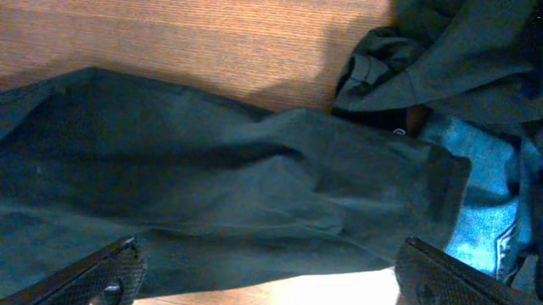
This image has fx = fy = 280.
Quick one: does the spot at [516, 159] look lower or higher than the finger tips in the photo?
higher
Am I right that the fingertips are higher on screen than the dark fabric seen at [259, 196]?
no
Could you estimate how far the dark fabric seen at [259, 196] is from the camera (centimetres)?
32.3
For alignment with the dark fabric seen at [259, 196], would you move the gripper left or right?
left
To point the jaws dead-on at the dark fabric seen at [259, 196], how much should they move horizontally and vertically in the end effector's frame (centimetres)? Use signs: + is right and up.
(-1.3, -11.0)
